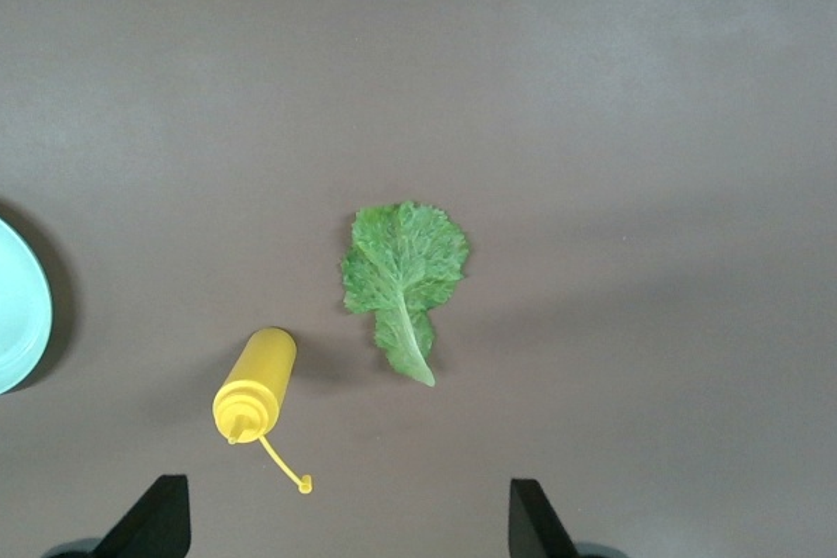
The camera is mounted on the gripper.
Would the hand remain short of the green lettuce leaf following a 60 cm forward move along its axis? No
In 3D, how far are the fingertips from the yellow squeeze bottle? About 24.0 cm.
Which side of the fingers is the green lettuce leaf on, and how far over? Around 2.7 cm to the right.
Based on the hand-eye camera, up or down to aim at the green lettuce leaf? Up.
